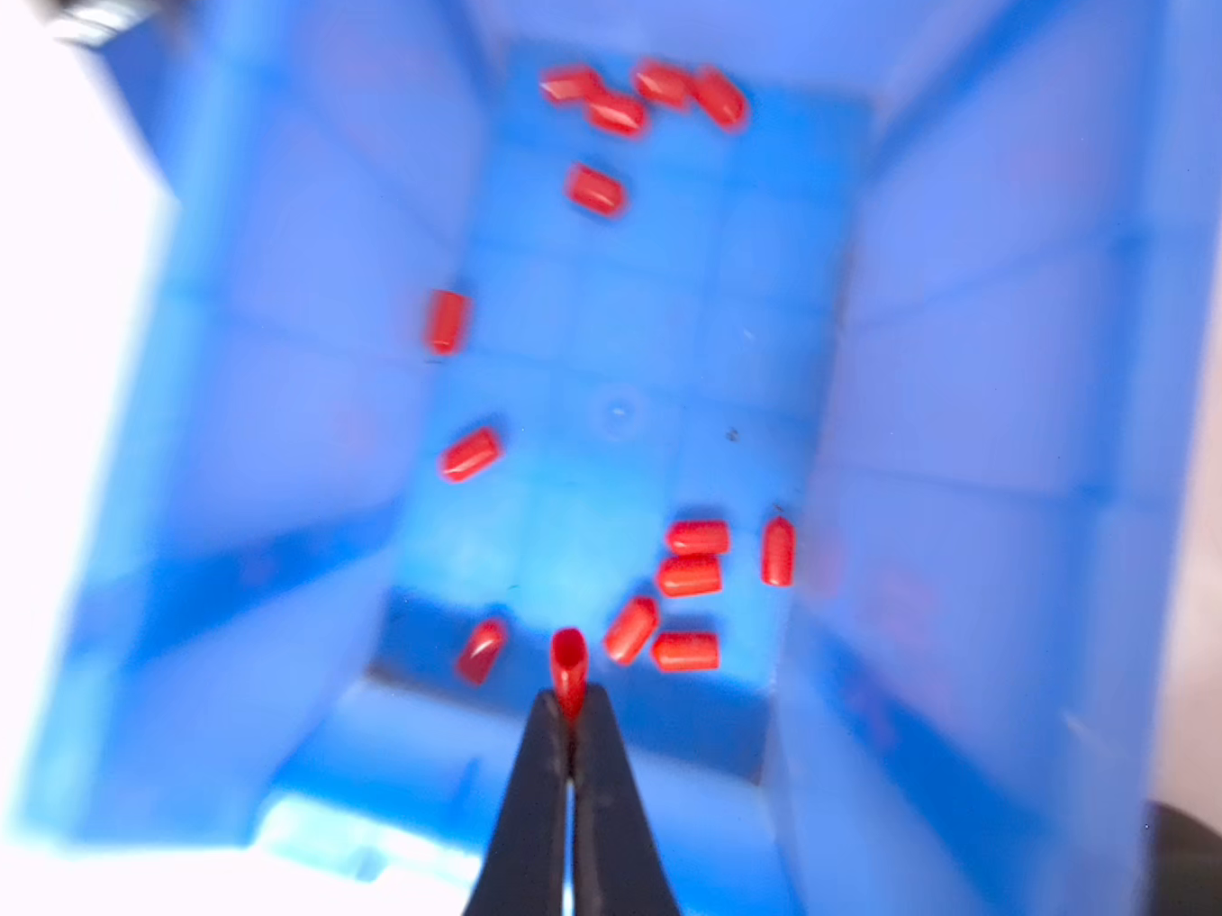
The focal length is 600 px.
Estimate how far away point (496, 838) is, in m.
0.066
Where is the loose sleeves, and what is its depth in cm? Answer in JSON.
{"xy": [689, 574], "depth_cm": 18.6}
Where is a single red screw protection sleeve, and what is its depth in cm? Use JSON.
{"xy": [568, 664], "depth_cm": 9.7}
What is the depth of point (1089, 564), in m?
0.083
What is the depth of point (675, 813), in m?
0.165
